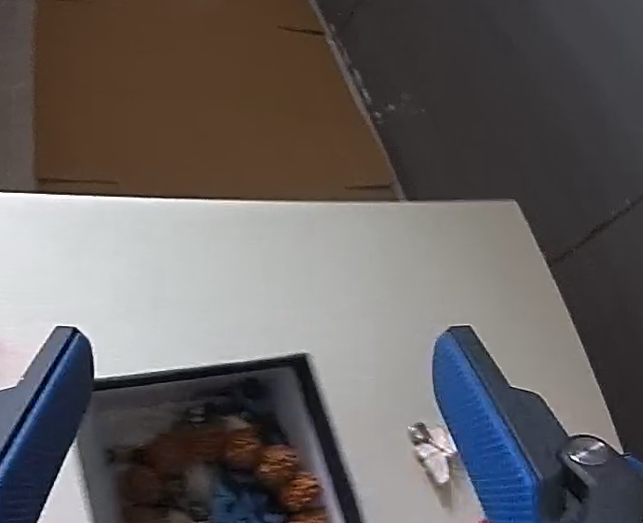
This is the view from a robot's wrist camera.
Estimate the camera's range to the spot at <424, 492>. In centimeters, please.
approximately 31.6 centimeters
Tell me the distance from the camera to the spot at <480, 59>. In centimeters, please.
approximately 93.0 centimeters
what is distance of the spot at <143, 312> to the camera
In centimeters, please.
approximately 28.5 centimeters
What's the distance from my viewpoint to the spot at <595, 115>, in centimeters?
approximately 75.6 centimeters
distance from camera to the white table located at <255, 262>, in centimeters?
approximately 33.6 centimeters
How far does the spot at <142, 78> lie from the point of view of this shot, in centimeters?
approximately 94.1 centimeters
